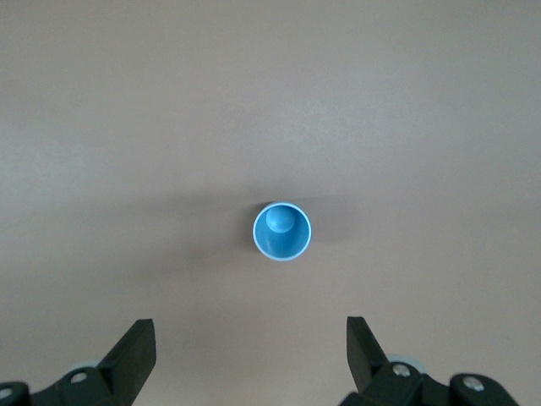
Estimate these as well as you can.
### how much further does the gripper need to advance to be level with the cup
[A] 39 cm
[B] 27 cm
[A]

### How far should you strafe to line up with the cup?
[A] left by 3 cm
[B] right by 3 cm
[B]

